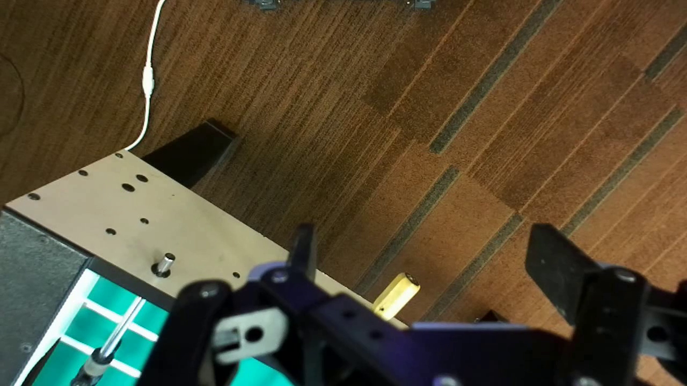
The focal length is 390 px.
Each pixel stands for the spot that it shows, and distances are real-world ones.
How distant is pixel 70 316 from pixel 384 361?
725 mm

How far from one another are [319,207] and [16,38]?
39.71 inches

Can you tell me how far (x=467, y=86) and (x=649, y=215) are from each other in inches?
31.37

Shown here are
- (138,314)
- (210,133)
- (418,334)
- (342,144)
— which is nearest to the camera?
(418,334)

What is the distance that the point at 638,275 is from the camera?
11.6 cm

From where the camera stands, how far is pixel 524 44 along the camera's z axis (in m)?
1.17

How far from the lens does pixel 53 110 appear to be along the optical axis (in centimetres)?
121.2

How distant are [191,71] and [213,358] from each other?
48.63 inches

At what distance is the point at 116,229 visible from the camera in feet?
1.79

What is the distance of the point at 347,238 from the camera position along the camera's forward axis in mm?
1371

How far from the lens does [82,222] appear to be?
524mm

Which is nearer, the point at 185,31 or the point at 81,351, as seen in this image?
the point at 81,351

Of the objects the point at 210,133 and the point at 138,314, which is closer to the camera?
the point at 138,314

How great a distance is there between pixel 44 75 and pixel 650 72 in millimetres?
1822

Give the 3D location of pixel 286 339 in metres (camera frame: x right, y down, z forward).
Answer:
(-0.017, 0.042, 0.113)

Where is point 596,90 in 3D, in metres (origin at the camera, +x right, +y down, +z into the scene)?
(0.770, -0.319, 1.219)

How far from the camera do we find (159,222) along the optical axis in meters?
0.61

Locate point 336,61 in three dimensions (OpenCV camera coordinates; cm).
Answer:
(-2.9, -39.6, 117.7)

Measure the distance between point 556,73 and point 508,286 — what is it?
0.75 meters

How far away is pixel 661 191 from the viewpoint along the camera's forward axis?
1327 mm

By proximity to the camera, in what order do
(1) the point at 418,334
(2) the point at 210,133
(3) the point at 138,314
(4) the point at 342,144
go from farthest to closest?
(4) the point at 342,144 → (2) the point at 210,133 → (3) the point at 138,314 → (1) the point at 418,334

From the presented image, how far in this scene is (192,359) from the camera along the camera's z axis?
0.08 metres
